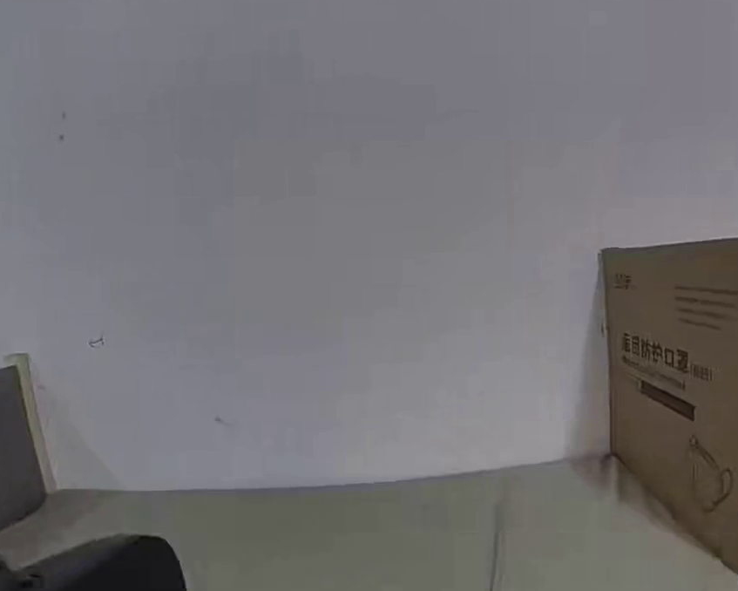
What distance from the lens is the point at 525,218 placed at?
1063 millimetres

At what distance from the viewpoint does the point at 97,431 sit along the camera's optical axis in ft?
3.85

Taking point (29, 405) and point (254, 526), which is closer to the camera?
point (254, 526)

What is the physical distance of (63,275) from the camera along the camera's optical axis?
3.815 feet

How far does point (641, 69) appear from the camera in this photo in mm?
1011

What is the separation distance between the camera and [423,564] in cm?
72.1

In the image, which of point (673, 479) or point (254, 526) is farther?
point (254, 526)

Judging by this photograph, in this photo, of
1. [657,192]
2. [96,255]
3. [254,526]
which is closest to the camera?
[254,526]

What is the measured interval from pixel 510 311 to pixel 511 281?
6.7 cm

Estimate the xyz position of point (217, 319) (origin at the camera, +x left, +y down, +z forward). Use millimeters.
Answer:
(355, 54, 1130)

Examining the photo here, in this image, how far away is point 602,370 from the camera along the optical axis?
106.3 cm

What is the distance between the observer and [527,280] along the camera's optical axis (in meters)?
1.07

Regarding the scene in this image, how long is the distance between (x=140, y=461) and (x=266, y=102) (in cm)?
93.4

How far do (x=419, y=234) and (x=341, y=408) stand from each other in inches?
16.96

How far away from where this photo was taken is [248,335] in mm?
1125

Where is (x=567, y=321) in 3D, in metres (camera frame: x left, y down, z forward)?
(-0.453, 0.058, 1.066)

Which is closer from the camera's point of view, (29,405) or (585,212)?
(585,212)

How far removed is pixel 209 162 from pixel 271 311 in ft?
1.25

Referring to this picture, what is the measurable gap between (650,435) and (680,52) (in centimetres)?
95.9

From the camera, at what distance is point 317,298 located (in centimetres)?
110.9

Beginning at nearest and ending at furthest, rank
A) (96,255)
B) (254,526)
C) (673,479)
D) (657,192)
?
(673,479), (254,526), (657,192), (96,255)

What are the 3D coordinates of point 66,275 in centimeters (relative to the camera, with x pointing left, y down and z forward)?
(79.8, -5.5, 116.2)

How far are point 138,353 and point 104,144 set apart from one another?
0.53 metres
